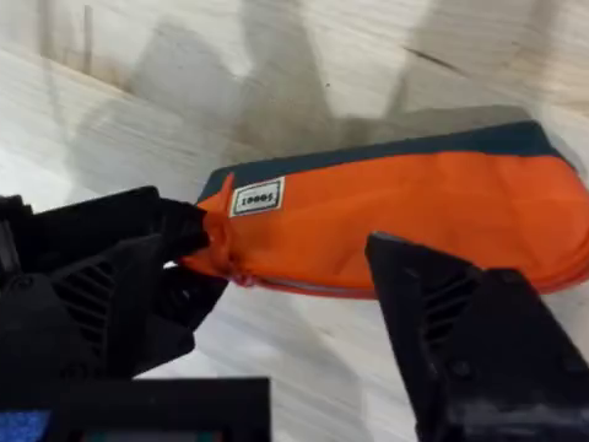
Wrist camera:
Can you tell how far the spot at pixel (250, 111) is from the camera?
~28.9 cm
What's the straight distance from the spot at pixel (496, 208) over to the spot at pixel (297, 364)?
~23.1 cm
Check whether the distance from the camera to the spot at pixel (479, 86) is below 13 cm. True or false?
false
